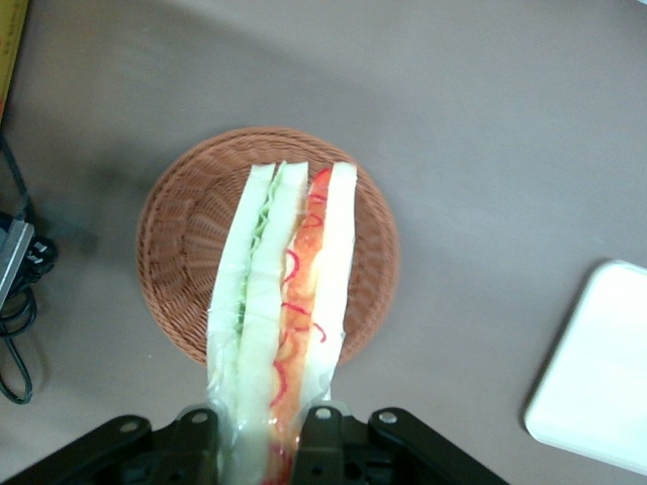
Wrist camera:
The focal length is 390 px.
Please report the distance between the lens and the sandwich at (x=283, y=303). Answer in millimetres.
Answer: 132 mm
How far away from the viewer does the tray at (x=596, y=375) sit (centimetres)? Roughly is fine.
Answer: 53 cm
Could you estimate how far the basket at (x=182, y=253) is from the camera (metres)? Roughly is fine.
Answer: 0.48 m
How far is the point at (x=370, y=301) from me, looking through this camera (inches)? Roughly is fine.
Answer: 18 in
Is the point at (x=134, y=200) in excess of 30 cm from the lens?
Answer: Yep
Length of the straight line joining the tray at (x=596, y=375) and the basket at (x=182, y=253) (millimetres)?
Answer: 569 mm
